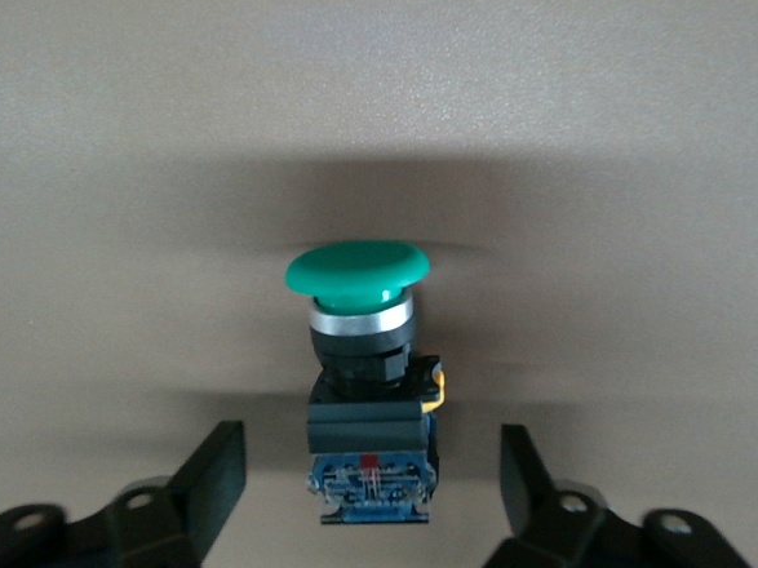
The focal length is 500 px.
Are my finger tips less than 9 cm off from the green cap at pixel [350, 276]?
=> yes
